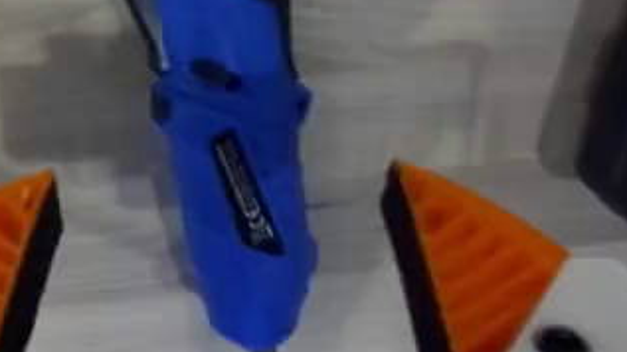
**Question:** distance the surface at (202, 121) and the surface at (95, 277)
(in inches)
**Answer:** 3.8 in.

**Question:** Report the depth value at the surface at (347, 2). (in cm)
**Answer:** 28.6 cm.

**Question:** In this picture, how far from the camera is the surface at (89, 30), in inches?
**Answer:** 10.2 in.

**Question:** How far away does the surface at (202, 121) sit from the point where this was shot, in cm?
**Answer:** 24.5 cm.

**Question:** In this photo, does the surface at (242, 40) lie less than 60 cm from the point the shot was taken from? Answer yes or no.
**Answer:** Yes.

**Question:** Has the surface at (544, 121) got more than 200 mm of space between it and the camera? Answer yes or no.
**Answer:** Yes.

